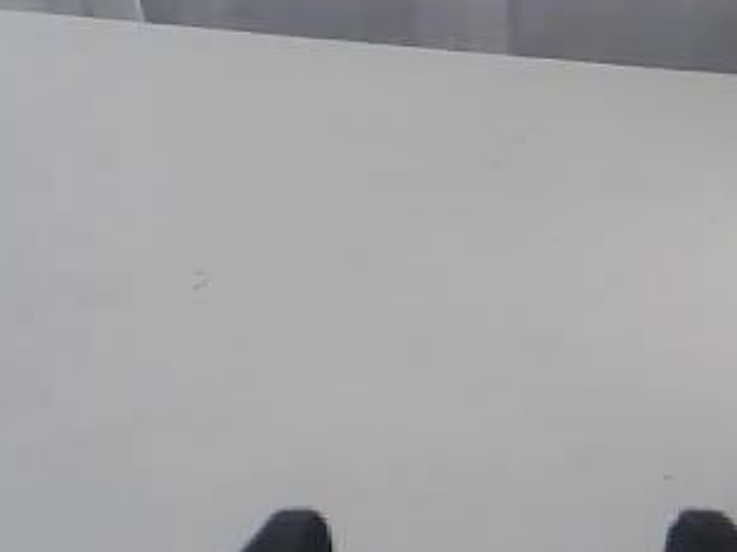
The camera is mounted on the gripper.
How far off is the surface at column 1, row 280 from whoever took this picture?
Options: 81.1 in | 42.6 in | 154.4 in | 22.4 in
22.4 in
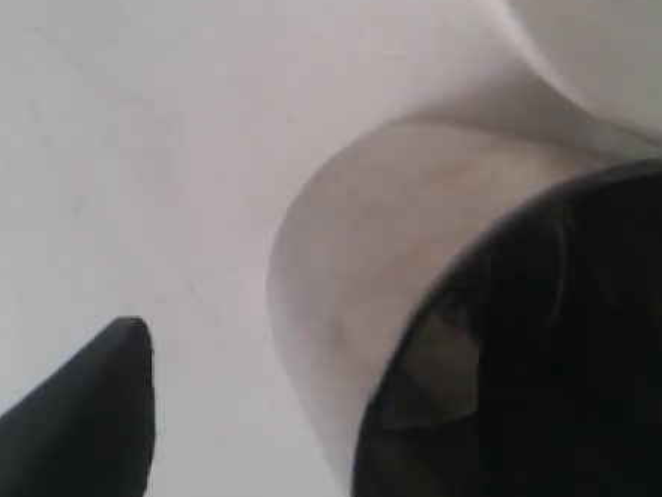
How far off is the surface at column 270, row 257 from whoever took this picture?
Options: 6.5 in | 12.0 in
6.5 in
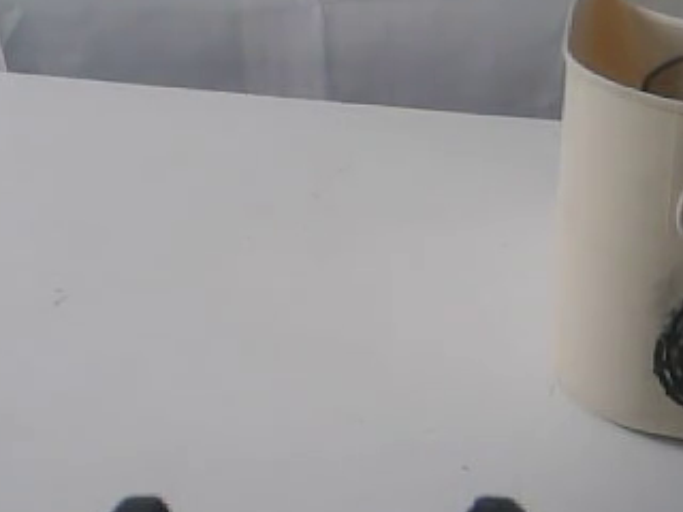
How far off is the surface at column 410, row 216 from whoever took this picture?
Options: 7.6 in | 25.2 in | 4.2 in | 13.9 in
25.2 in
